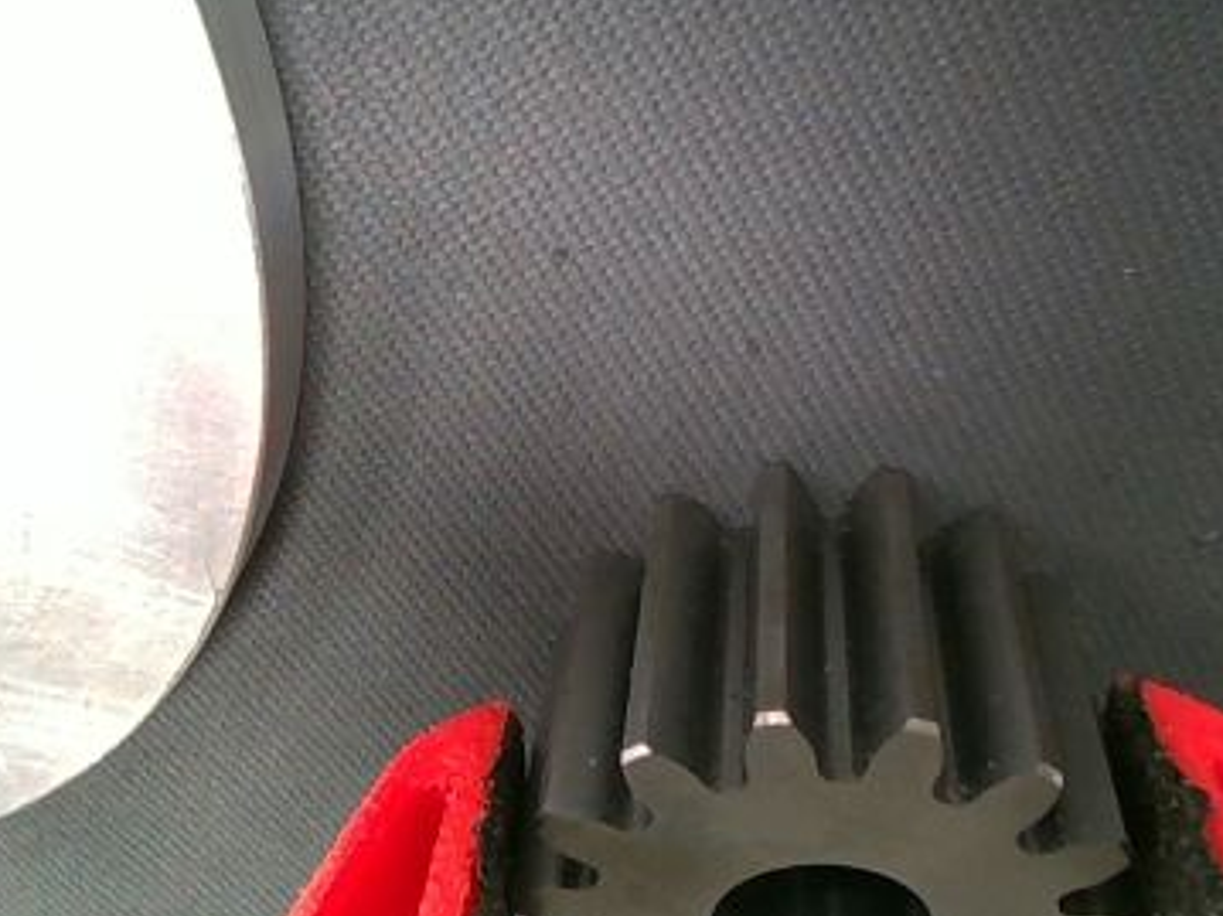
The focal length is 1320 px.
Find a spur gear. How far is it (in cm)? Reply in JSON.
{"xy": [723, 818], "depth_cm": 8.0}
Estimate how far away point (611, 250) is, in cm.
8.6
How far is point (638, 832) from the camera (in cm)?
8.1
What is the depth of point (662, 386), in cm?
9.2
